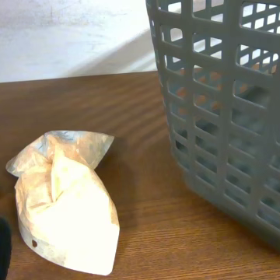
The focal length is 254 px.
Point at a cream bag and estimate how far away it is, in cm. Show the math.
Location: (66, 203)
Endpoints: (16, 206), (112, 201)
Size in pixels = √((112 - 16)² + (206 - 201)²) = 96 px
Physical size ≈ 9.8 cm
Depth = focal length × physical size / size in pixels = 254 × 9.8 / 96 = 25.9 cm
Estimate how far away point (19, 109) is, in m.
0.481
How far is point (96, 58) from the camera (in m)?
0.579
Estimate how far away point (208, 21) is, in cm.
14.6
